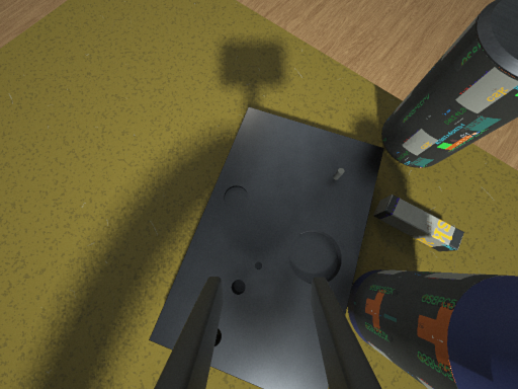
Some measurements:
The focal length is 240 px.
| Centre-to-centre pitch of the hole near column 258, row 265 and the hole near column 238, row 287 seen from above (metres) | 0.022 |
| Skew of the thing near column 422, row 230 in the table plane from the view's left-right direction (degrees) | 31 |
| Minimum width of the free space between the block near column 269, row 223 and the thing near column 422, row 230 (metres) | 0.015 |
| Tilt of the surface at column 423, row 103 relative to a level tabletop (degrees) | 90 |
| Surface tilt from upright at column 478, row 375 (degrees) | 0 |
